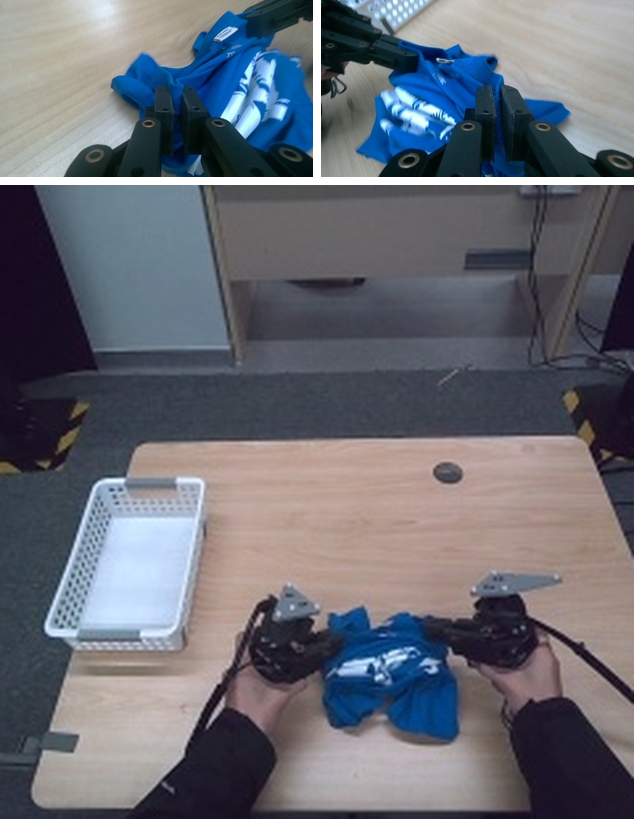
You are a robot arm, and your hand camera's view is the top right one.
Which would the camera see as farther away: the blue cloth near x=444, y=88 or pixel x=614, y=30?

pixel x=614, y=30

the depth at pixel x=410, y=72?

17.3 cm

Pixel x=614, y=30 from the blue cloth near x=444, y=88, distance?

18.5 cm

Tell me how far into the scene pixel x=324, y=167 sits, measured from the camera.

23.0 cm

I'd like the distance from the camera to pixel x=475, y=59.

18.8 cm

Between pixel x=545, y=31 and pixel x=550, y=69, which is nearer the lens?

pixel x=550, y=69

distance camera pixel x=592, y=134

13.5 cm

